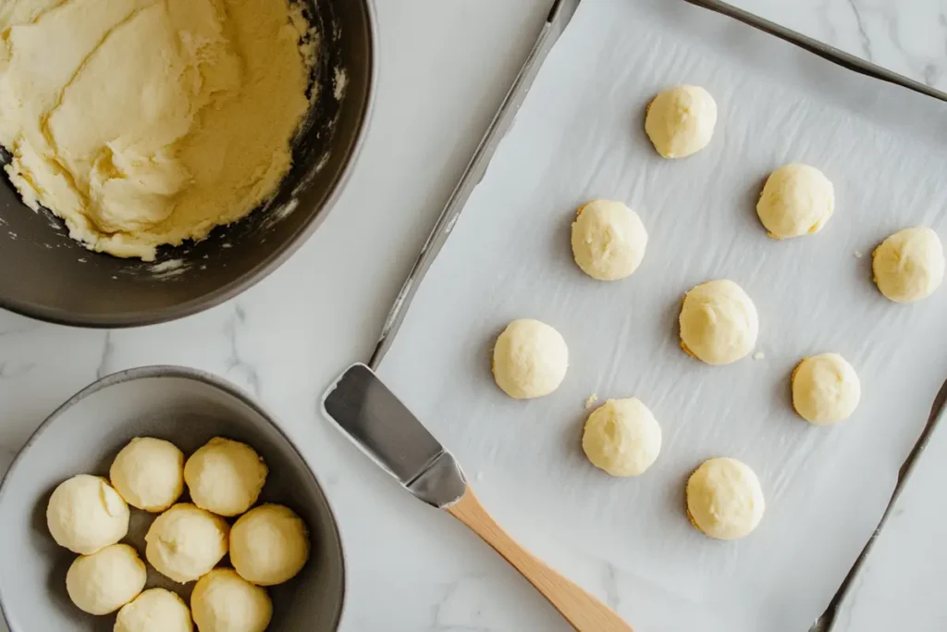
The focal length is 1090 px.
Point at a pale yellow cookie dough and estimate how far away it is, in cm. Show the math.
Pixel: (718, 322)
Opposite edges: (712, 280), (723, 363)
Size in the image = √((723 - 712)² + (363 - 280)²) = 84 px
Real size ≈ 4.0 cm
Depth = focal length × real size / size in the image = 1090 × 4.0 / 84 = 51.9 cm
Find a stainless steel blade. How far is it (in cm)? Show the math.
Pixel: (394, 436)
Opposite edges: (338, 381), (459, 499)
Size in the image = √((459 - 338)² + (499 - 381)²) = 169 px
Real size ≈ 7.9 cm
Depth = focal length × real size / size in the image = 1090 × 7.9 / 169 = 51.0 cm
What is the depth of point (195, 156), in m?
0.497
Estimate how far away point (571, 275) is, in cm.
53.6
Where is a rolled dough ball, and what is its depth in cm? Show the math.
Pixel: (724, 499)
Opposite edges: (708, 459), (741, 538)
Size in the image = √((741 - 708)² + (538 - 459)²) = 86 px
Real size ≈ 4.0 cm
Depth = focal length × real size / size in the image = 1090 × 4.0 / 86 = 50.7 cm
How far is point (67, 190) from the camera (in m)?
0.494
